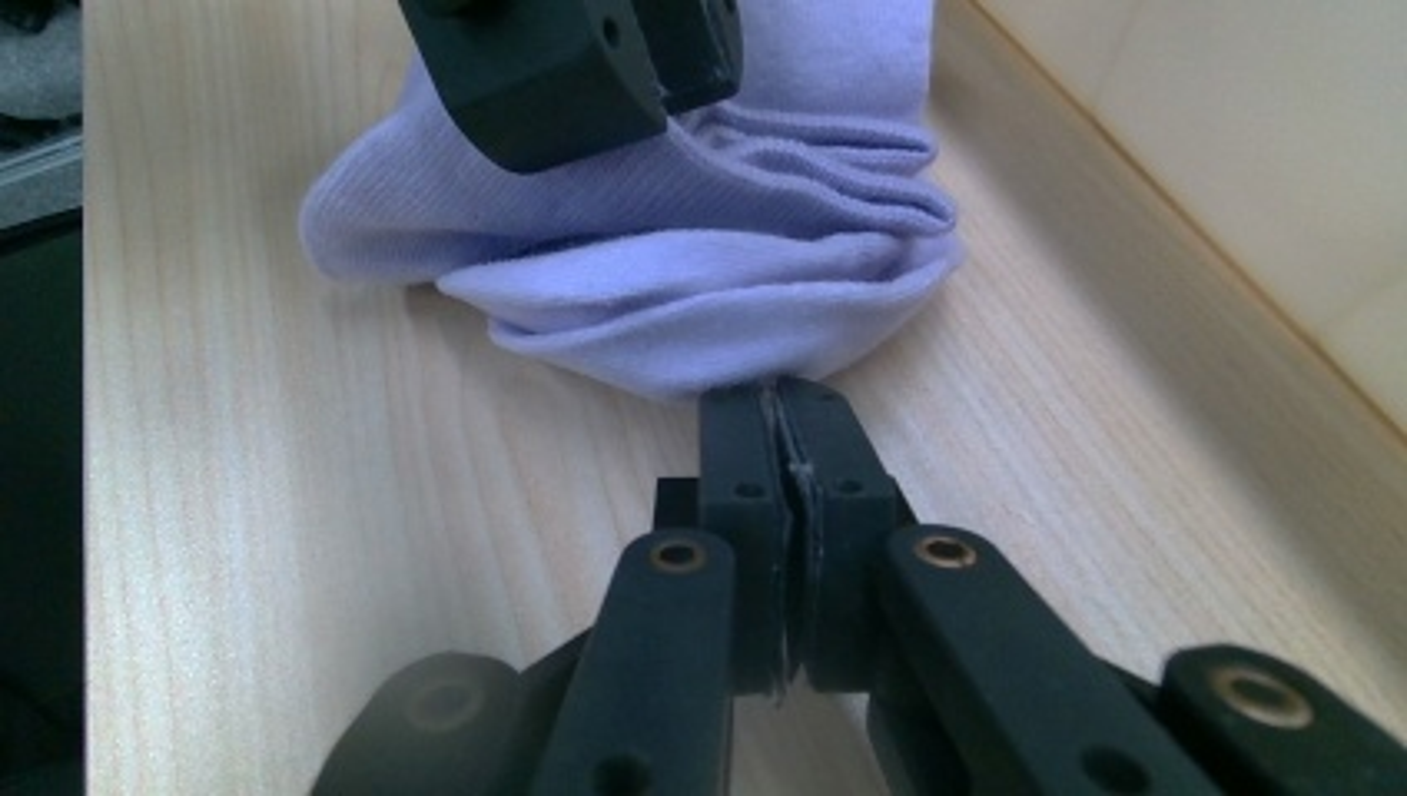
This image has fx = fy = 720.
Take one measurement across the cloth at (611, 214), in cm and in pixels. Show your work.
Physical size ≈ 9.2 cm
Edge pixels: (313, 259), (923, 168)
Apparent size = √((923 − 313)² + (259 − 168)²) = 617 px
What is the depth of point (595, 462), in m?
0.118
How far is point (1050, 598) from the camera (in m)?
0.102
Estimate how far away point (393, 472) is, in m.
0.119
